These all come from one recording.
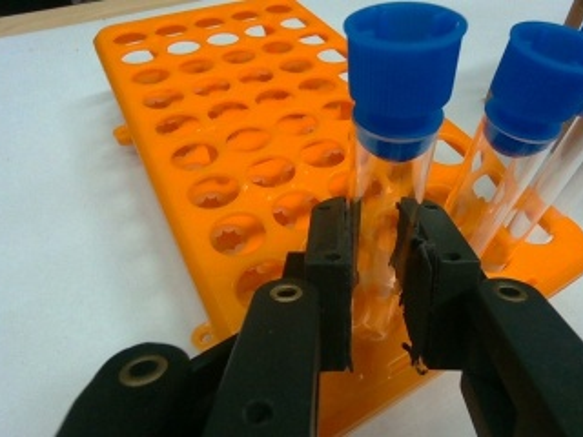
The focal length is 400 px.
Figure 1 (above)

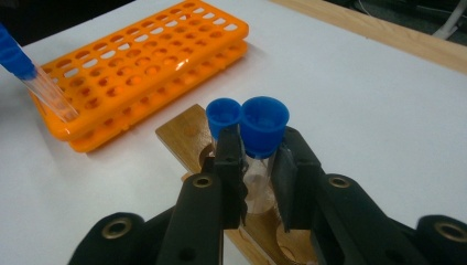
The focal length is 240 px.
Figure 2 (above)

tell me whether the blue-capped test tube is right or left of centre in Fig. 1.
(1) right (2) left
1
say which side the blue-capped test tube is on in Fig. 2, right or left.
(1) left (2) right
1
